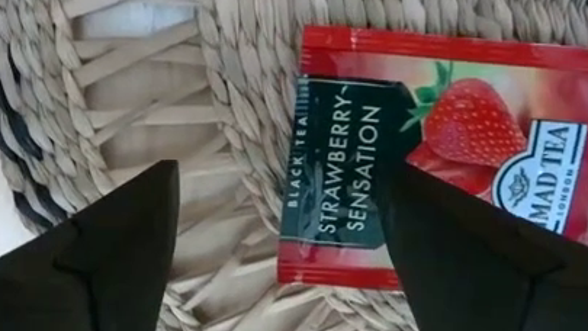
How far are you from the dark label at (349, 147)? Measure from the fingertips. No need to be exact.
2 cm
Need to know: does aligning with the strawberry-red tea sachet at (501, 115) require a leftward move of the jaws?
no
